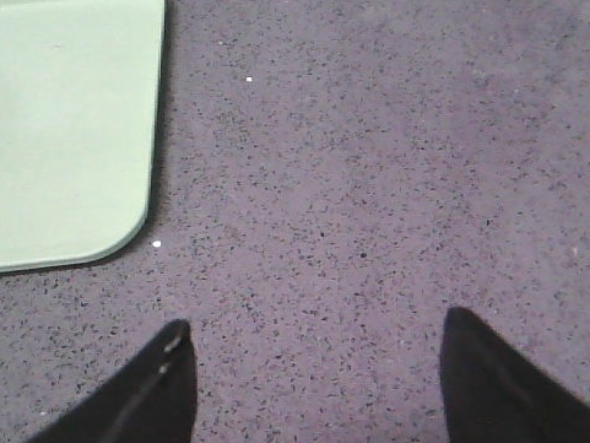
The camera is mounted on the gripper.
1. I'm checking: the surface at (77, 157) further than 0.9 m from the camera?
No.
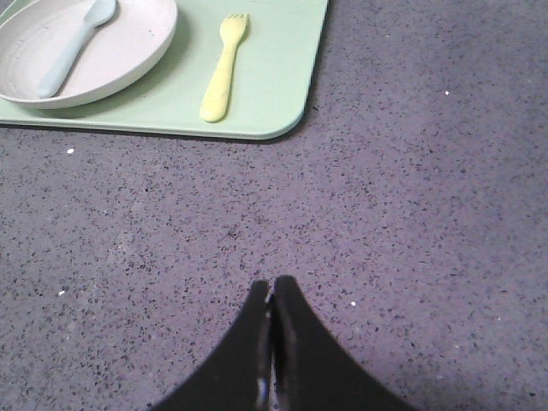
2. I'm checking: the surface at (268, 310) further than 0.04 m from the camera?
Yes.
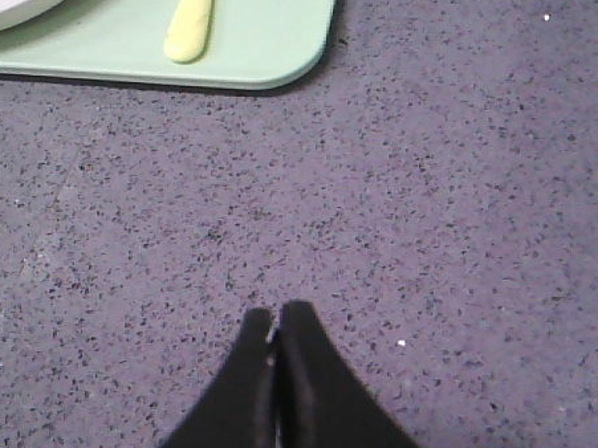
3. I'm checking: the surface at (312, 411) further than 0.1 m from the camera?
No.
